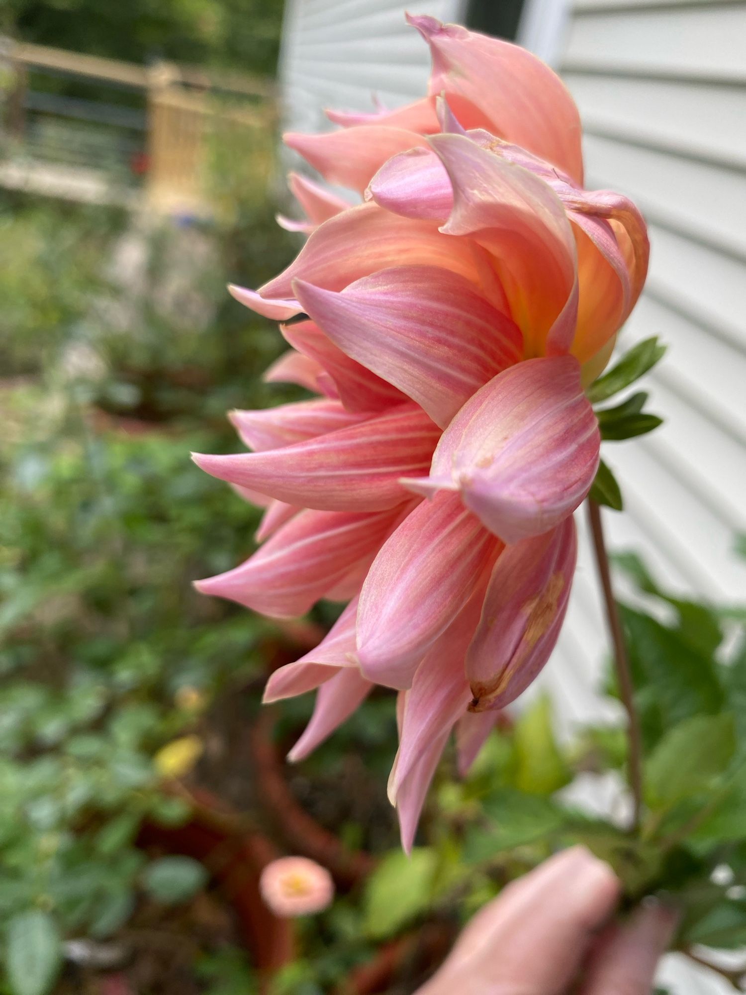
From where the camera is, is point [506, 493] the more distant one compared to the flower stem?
No.

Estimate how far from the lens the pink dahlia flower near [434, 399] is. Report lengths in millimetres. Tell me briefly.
About 171 mm.

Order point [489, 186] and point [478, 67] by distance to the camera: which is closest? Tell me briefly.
Going with point [489, 186].

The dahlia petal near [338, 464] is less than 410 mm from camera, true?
Yes.

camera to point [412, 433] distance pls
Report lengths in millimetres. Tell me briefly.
Close to 183 mm.

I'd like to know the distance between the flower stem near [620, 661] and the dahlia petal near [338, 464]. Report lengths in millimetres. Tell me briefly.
Looks like 91 mm.

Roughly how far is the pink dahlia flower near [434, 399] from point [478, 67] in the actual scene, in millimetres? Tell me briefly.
Just about 72 mm.

